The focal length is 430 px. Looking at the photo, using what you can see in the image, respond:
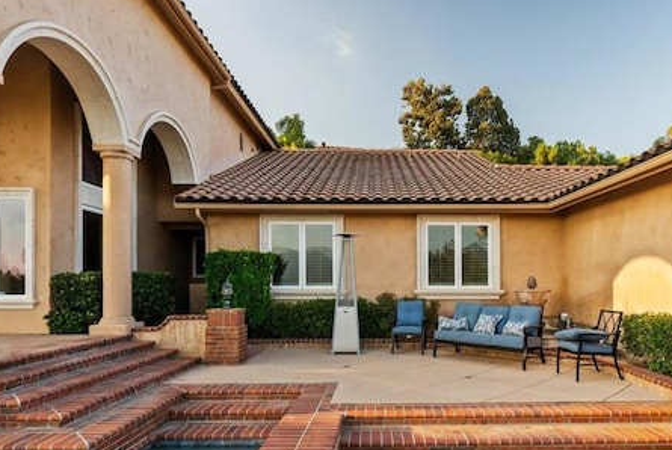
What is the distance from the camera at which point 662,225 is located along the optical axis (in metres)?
6.39

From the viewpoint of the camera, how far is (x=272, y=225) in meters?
10.5

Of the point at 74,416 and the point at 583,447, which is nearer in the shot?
the point at 583,447

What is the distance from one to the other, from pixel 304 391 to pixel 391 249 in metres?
5.00

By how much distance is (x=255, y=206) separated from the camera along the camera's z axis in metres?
9.97

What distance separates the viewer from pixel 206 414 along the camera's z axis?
18.5 feet

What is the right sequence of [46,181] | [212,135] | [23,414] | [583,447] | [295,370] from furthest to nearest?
[212,135]
[46,181]
[295,370]
[23,414]
[583,447]

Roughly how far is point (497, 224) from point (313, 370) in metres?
5.66

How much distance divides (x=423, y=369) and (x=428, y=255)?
11.4 feet

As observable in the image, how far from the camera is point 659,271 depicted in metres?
6.40

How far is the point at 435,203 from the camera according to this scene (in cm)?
968

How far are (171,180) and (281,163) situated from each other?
3695 millimetres

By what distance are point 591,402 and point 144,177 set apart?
1164 centimetres

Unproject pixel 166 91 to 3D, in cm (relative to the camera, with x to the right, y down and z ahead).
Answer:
(-375, -299, 1040)

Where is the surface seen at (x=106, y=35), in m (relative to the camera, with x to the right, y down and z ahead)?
(-4.02, -3.34, 8.36)

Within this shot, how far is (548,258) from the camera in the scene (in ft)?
32.6

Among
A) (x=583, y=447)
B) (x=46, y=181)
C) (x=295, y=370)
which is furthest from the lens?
(x=46, y=181)

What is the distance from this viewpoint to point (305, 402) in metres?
5.38

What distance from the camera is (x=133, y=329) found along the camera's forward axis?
28.0ft

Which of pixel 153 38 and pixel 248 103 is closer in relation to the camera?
pixel 153 38

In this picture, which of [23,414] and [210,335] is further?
[210,335]

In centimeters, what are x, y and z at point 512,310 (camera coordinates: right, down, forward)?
(348, 168, 802)

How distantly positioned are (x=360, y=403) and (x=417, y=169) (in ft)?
31.7
